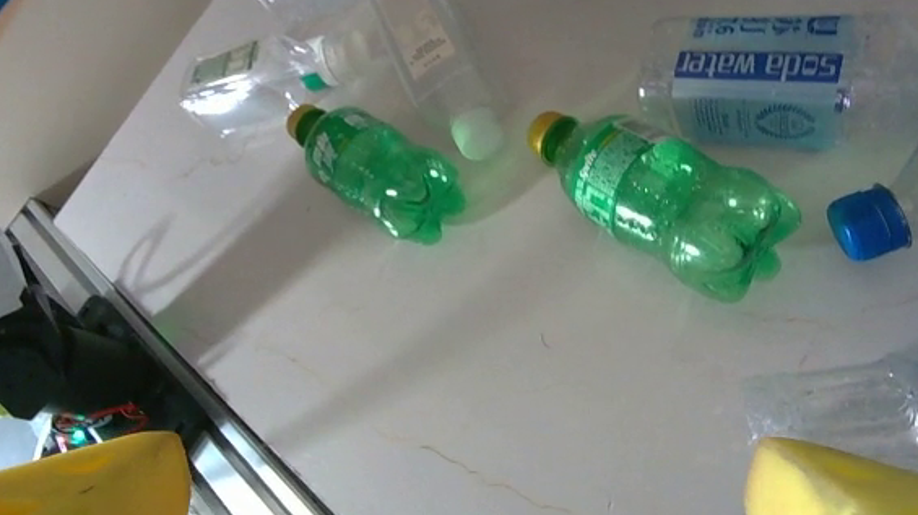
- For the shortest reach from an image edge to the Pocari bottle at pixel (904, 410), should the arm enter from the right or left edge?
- right
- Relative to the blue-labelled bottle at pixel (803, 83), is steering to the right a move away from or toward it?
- toward
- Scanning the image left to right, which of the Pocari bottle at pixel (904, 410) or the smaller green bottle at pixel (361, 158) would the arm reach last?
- the Pocari bottle
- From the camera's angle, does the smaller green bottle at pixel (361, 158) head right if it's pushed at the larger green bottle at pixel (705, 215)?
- yes
